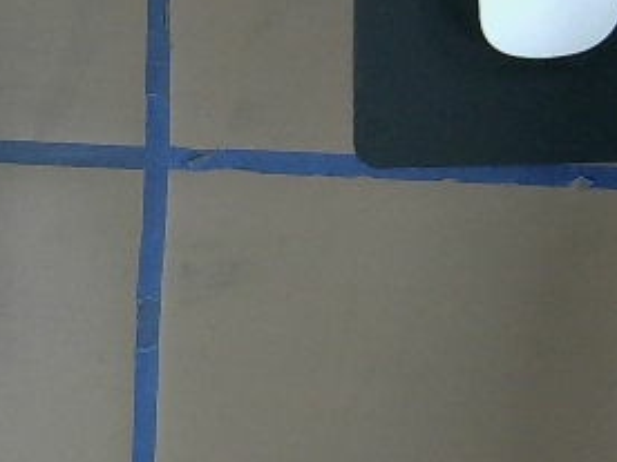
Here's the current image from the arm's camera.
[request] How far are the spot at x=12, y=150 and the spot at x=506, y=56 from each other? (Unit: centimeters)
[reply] ~20.5 cm
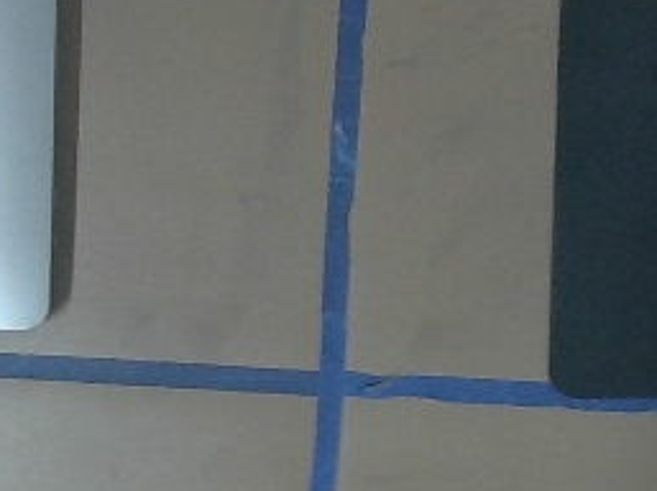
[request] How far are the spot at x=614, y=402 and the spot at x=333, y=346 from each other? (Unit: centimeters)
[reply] ~10.8 cm
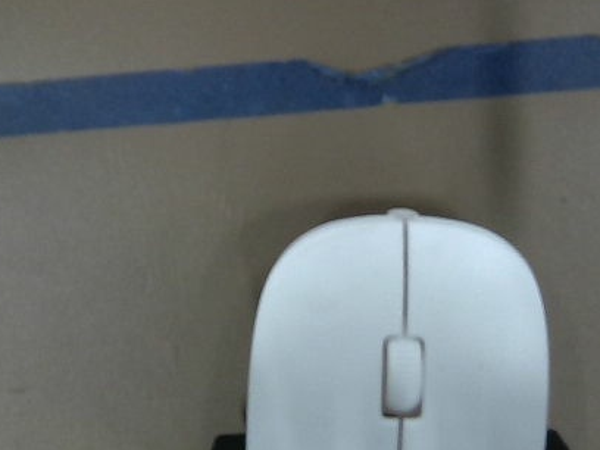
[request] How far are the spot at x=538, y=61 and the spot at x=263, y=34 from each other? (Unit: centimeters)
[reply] ~5.2 cm
